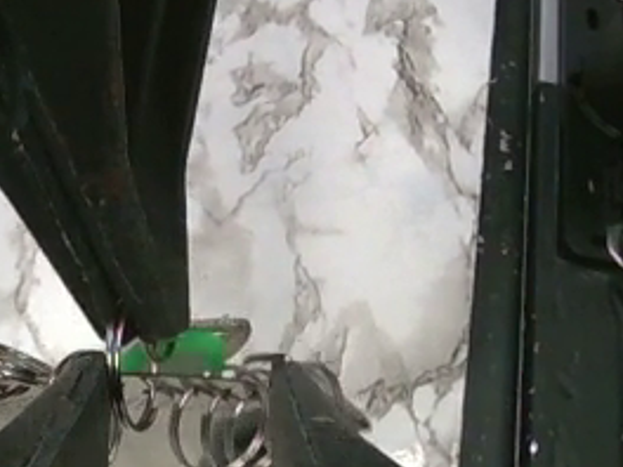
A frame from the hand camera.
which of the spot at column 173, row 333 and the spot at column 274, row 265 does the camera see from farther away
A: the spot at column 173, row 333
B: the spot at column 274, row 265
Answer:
B: the spot at column 274, row 265
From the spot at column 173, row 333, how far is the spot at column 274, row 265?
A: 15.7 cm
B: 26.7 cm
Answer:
B: 26.7 cm
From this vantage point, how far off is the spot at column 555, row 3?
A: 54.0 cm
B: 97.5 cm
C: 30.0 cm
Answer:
A: 54.0 cm
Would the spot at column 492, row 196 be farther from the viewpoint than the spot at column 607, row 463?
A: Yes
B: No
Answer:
A: Yes
